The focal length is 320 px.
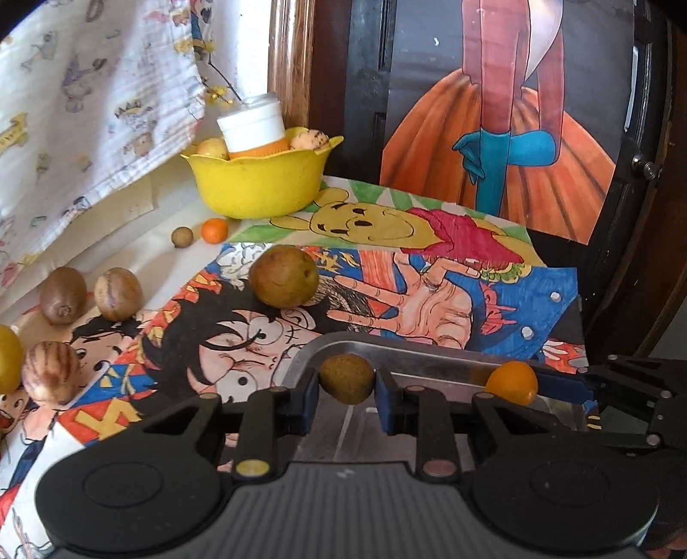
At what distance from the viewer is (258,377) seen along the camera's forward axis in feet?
0.69

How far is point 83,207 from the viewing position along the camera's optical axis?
23.7cm

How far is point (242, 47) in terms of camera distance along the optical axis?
0.41 m

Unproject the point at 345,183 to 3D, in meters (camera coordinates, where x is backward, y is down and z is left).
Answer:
(-0.517, -0.195, 0.001)

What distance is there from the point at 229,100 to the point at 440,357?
1.322ft

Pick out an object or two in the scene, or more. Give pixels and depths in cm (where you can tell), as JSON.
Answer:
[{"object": "printed cloth", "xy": [95, 99]}, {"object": "cartoon drawings", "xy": [430, 301], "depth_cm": 26.9}, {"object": "small brown ball", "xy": [181, 237], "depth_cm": 33.5}, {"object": "small brown-green fruit", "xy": [346, 379], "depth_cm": 14.2}, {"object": "kiwi", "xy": [63, 295]}, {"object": "yellow fruit", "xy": [10, 359]}]

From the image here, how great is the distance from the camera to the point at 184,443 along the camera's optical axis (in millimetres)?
64

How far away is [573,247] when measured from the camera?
2.297ft

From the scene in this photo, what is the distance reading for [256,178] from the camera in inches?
13.27

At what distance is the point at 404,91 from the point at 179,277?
607mm

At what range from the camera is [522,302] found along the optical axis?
0.26 metres

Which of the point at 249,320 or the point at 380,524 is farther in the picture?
the point at 249,320

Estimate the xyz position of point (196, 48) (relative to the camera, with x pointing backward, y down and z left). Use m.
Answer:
(-0.320, -0.365, 0.220)

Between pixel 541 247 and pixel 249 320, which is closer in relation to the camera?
pixel 249 320

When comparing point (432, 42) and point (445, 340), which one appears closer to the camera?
point (445, 340)

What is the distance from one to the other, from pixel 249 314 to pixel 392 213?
0.28 meters

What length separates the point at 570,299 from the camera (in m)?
0.25

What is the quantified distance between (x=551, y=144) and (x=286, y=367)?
75.0 centimetres
